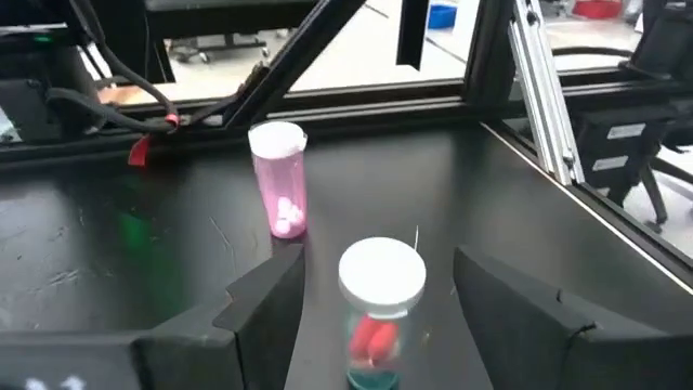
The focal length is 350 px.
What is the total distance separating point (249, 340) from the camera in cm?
6.3

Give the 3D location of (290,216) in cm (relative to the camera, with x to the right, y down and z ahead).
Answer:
(-3.3, 1.0, 19.5)

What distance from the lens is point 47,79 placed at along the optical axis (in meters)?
0.234

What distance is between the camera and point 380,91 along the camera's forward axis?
1.131 ft

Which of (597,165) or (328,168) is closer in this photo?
(328,168)

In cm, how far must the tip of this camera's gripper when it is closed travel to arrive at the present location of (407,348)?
6.3

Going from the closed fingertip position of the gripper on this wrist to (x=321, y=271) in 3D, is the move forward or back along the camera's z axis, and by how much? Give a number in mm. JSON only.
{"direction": "forward", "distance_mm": 72}

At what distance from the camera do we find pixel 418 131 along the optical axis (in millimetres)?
306

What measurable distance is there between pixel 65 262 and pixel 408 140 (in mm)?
242

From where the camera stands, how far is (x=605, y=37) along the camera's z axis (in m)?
3.268

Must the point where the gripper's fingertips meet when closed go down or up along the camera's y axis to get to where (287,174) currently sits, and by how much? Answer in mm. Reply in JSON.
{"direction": "up", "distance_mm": 31}

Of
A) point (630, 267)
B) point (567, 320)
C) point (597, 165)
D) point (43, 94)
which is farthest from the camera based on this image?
point (597, 165)

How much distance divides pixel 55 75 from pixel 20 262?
0.132 meters

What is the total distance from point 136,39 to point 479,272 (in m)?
0.617

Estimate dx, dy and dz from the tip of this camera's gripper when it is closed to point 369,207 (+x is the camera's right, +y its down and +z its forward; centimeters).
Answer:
(0.3, -1.3, 11.4)

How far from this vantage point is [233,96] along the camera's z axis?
0.267 m

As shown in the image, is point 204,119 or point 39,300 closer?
point 39,300

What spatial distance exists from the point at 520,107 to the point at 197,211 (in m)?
0.283

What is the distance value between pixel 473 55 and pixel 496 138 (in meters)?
0.075

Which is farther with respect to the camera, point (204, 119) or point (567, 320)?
point (204, 119)

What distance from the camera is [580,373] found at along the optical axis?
0.184 feet

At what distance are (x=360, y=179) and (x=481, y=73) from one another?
0.509 feet

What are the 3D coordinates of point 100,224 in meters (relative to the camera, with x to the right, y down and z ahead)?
(-0.147, 0.016, 0.205)

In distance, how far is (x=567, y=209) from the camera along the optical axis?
0.743 feet

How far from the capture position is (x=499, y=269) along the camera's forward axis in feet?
0.281

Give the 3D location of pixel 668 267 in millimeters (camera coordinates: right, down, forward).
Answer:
(173, 37, 188)

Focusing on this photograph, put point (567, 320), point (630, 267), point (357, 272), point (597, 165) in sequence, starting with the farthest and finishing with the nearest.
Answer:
point (597, 165)
point (630, 267)
point (357, 272)
point (567, 320)
